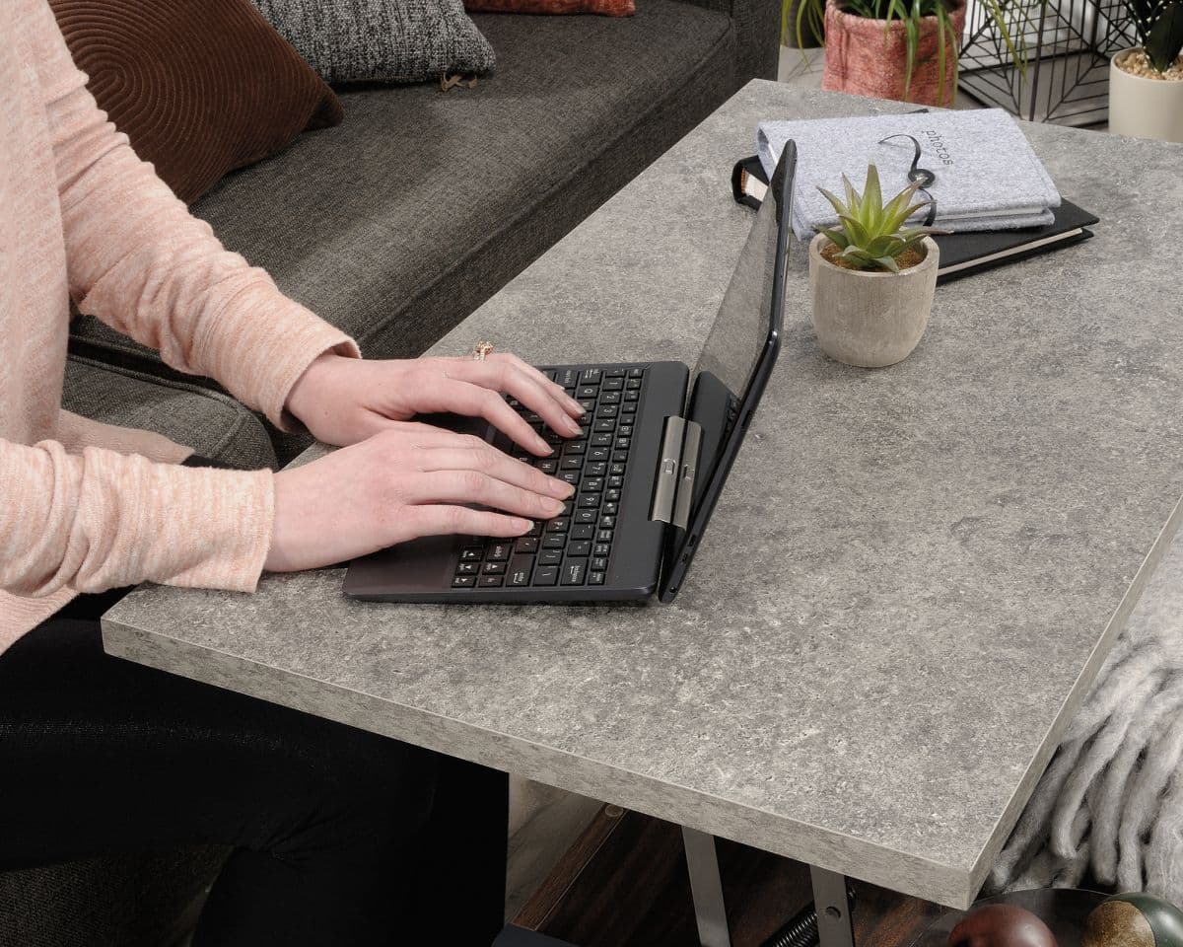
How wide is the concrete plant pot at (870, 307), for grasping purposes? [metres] 0.093 metres wide.
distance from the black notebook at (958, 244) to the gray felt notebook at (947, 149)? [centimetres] 10.6 centimetres or so.
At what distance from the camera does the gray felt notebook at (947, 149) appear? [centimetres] Roughly 157.0 centimetres.
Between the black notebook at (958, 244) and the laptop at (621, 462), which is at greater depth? The black notebook sits farther back.
